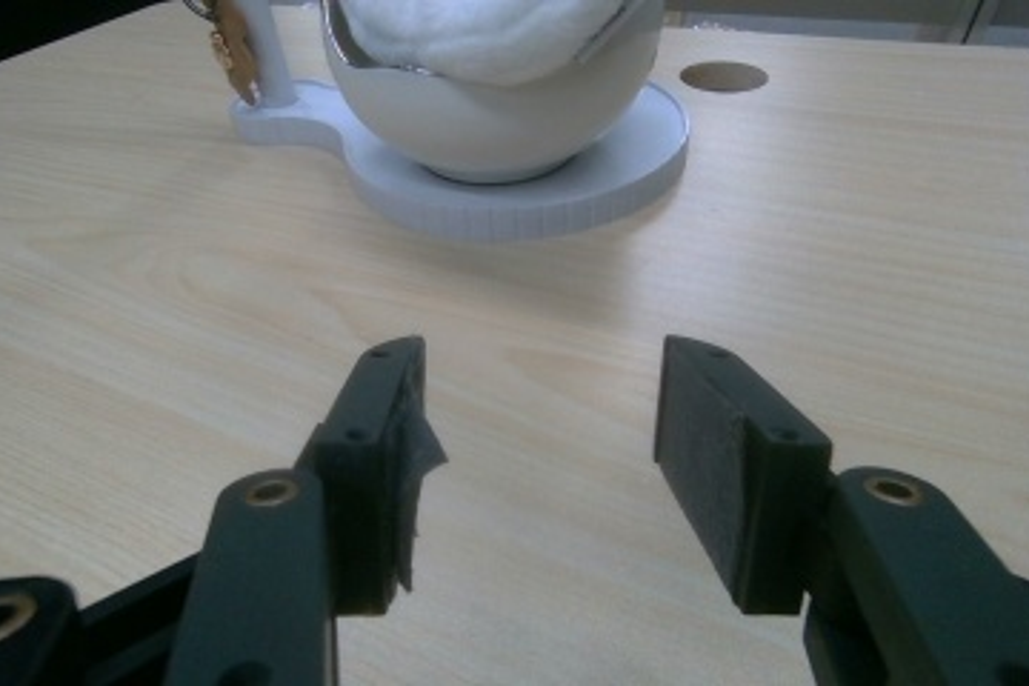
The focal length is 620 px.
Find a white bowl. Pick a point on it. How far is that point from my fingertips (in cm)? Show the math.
Where the fingertips would meet: at (534, 379), depth ≈ 11.2 cm
White bowl: at (487, 135), depth ≈ 22.5 cm
Ahead = object depth - fingertip depth = 22.5 - 11.2 = 11.3 cm
Right of the fingertips ≈ -0.8 cm
Down from the fingertips ≈ -8.1 cm
Total distance = sqrt(ahead^2 + right^2 + down^2) = sqrt(11.3^2 + (-0.8)^2 + (-8.1)^2) = 13.9 cm
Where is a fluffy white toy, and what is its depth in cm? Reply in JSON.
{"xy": [484, 41], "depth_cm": 18.5}
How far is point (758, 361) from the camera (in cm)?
19.5
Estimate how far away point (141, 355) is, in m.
0.225
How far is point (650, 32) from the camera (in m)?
0.218
